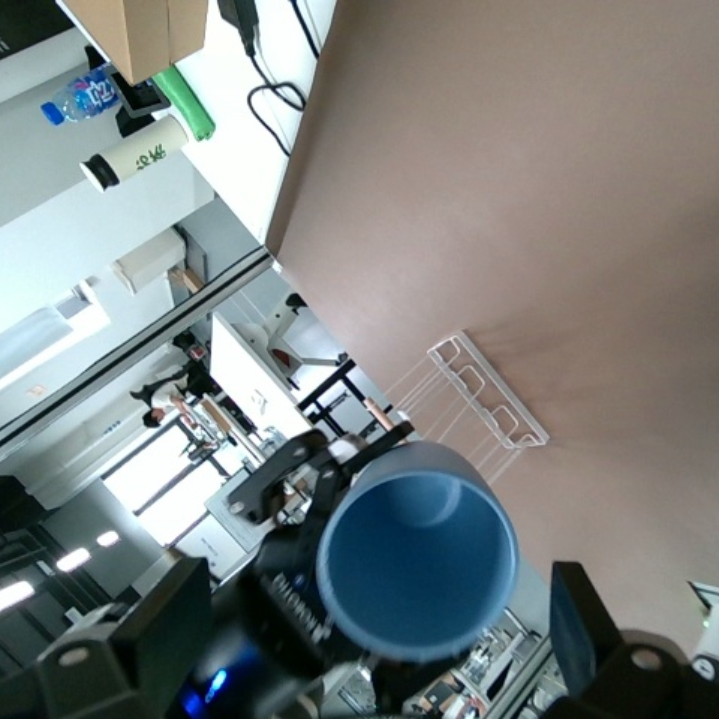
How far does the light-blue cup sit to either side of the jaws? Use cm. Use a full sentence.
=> The side offset from the fingertips to the light-blue cup works out to 0.9 cm right.
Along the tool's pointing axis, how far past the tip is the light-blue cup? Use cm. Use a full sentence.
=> The approach depth from the fingertips to the light-blue cup is about 9.6 cm.
